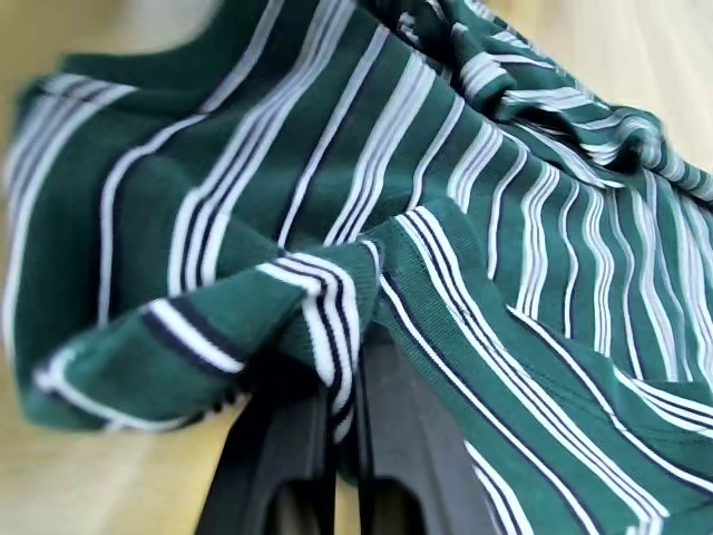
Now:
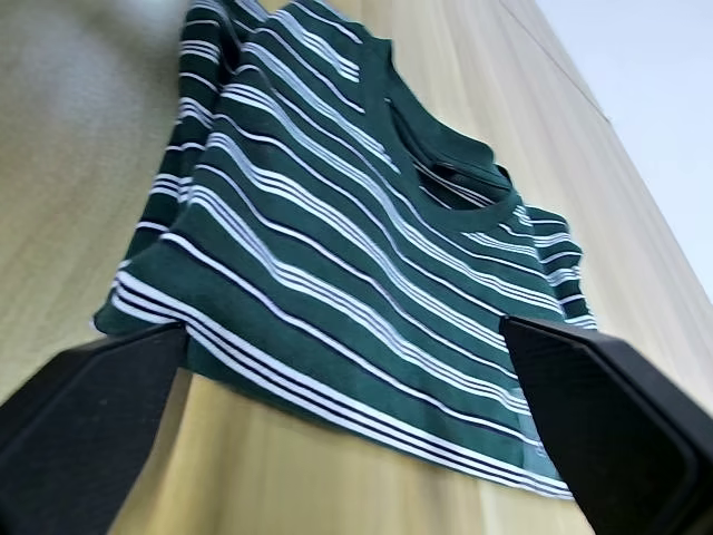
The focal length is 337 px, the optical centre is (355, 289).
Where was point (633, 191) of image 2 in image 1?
out of view
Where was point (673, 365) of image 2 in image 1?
out of view
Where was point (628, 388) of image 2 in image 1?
on the gripper
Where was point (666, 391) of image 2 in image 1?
on the gripper
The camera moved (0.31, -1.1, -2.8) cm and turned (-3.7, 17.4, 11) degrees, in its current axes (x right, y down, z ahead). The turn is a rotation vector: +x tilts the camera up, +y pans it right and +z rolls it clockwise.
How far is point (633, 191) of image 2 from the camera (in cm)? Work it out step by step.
Match in image 1: out of view, so can't triangulate
Depth: about 51.3 cm
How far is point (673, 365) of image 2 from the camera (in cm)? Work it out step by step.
Match in image 1: out of view, so can't triangulate
Depth: about 34.1 cm
